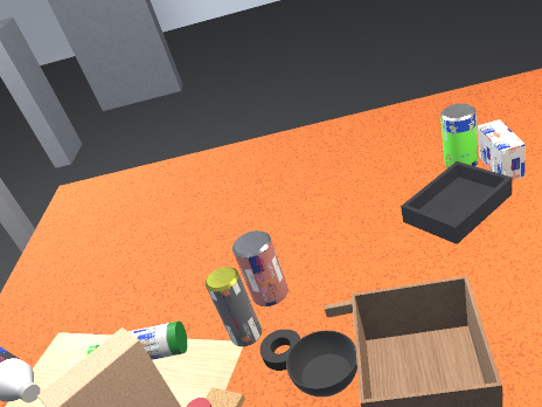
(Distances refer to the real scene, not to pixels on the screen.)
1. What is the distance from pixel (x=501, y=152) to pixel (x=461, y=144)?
8 centimeters.
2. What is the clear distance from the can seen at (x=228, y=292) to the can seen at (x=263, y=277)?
4 centimeters.
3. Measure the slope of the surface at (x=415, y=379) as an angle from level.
0°.
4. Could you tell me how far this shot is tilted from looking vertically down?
57°.
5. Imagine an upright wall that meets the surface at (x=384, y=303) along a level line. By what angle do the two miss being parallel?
0°.
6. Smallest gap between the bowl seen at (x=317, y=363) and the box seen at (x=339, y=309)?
7 centimeters.
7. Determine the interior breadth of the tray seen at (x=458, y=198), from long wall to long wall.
10 centimeters.
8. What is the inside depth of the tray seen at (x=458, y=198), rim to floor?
3 centimeters.
